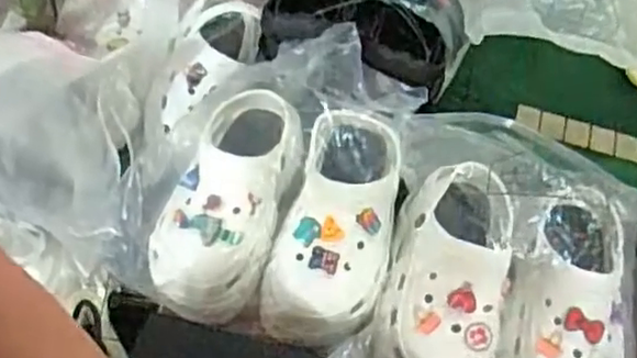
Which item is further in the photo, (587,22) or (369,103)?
(587,22)

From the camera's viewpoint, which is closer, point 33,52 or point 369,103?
point 369,103

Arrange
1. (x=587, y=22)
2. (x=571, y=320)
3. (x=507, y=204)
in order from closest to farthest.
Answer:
(x=571, y=320)
(x=507, y=204)
(x=587, y=22)

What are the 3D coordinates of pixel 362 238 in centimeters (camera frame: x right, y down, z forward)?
(4.2, 5.6, 67.0)

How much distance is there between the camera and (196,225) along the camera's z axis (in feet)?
2.190

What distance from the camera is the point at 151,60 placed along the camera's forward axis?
3.044ft

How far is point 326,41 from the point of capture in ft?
2.431

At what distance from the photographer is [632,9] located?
82.3 centimetres

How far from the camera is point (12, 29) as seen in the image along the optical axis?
36.85 inches

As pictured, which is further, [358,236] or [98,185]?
[98,185]

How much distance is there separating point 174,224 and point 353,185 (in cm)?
17.3

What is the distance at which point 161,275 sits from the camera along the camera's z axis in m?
0.662

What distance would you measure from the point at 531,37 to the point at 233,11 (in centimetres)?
36.0

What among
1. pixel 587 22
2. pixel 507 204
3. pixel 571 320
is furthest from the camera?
pixel 587 22

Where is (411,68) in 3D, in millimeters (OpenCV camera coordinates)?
(103, -122, 793)

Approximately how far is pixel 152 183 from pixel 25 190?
0.567 ft

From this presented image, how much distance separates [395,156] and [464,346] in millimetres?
200

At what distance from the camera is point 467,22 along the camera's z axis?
867 millimetres

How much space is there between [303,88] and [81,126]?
27.8 centimetres

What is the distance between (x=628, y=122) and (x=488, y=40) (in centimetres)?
21.3

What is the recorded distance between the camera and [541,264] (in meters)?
0.634

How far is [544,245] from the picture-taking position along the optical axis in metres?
0.648

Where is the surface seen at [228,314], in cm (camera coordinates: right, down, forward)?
(-8.2, 12.5, 66.2)
